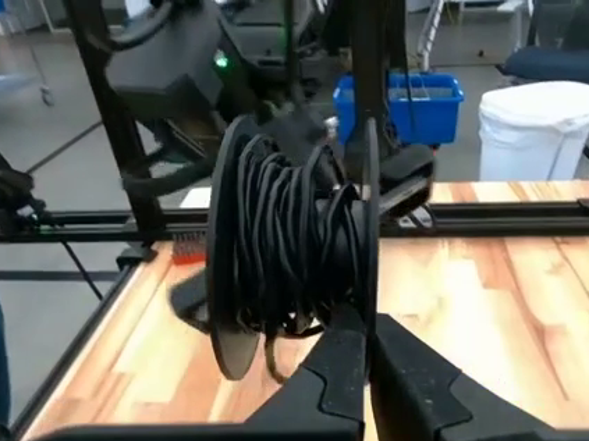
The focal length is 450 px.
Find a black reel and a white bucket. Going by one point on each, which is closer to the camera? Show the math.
Black reel: pixel (295, 220), depth ≈ 12.6 cm
White bucket: pixel (539, 116), depth ≈ 156.6 cm
Comparison: 12.6 < 156.6
Closer: black reel
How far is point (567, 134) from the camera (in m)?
1.61
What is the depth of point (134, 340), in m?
0.54
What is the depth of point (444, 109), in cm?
192.7
